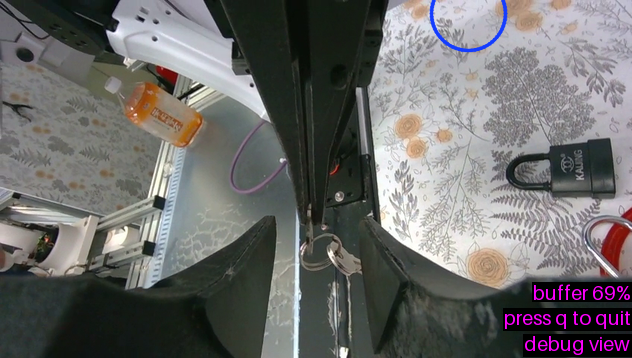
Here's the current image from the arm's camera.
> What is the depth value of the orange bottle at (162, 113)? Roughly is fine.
69 cm.
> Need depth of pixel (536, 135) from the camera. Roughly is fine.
36 cm.
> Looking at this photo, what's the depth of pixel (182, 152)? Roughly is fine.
78 cm.
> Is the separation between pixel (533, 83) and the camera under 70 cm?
Yes.
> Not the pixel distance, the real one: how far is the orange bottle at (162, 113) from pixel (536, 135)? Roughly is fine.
68 cm.
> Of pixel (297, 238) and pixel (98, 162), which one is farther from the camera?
Pixel (98, 162).
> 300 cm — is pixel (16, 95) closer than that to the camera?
Yes.
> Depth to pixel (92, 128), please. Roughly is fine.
190 cm.
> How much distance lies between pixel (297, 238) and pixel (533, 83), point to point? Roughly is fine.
37 cm.
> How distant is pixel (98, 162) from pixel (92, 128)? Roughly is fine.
21 cm.
